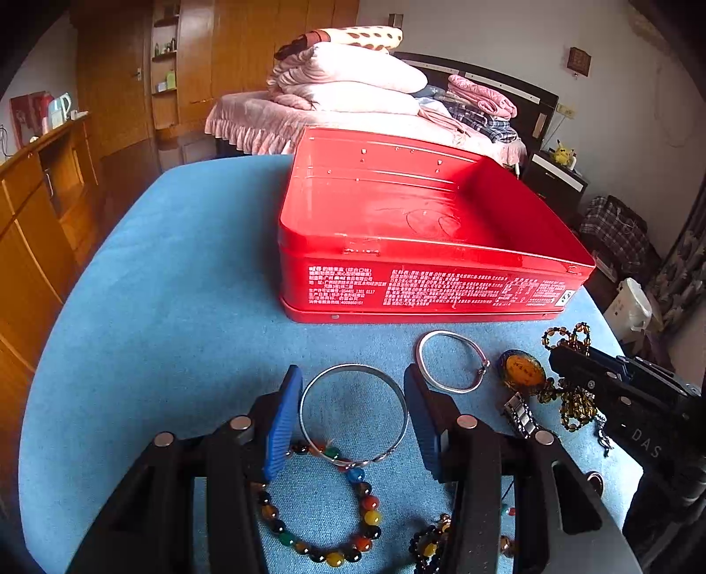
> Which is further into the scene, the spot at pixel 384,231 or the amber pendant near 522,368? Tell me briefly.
The spot at pixel 384,231.
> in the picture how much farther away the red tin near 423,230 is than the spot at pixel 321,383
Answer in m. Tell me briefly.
0.118 m behind.
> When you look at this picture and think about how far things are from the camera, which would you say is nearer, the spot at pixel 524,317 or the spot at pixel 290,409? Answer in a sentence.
I'd say the spot at pixel 290,409.
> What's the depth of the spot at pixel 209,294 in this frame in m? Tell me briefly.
0.178 m from the camera.
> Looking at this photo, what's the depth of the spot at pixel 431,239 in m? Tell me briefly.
Close to 0.258 m.
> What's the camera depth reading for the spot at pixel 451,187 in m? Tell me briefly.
Approximately 0.341 m.
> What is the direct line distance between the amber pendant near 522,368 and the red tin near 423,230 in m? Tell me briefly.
0.168 m or so.
